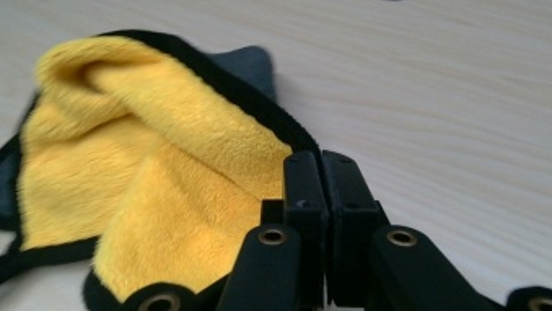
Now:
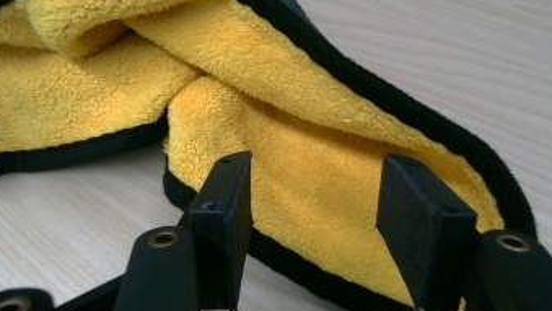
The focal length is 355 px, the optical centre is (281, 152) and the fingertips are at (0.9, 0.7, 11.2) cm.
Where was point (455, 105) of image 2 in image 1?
[449, 181]
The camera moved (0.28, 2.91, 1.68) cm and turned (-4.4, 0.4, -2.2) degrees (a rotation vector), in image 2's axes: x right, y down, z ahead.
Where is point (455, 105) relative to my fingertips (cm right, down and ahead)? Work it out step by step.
Same point in image 1: (449, 181)
Lens distortion: small
Without the rotation = (449, 181) rotated by (4.4, -0.4, 2.2) degrees = (445, 160)
Parallax in y = 160 − 105 = 55 px
Pixels from centre = 160 − 152 = 8 px
Depth = (focal length × move down − pixels from centre × move ahead) / parallax = (355 × 2.91 − 8 × 1.68) / 55 = (1033.05 − 13.44) / 55 = 1019.61 / 55 = 18.5 cm
Right of the camera = (x − centre x) × depth / focal length = (455 − 281) × 18.5 / 355 = 9.1 cm
Down from the camera = (y − centre y) × depth / focal length = (105 − 152) × 18.5 / 355 = -2.4 cm
Offset = (right, down, depth) − fingertips = (9.1, -2.4, 18.5) − (0.9, 0.7, 11.2) = (8.2, -3.1, 7.3) cm
Between the fingers? no
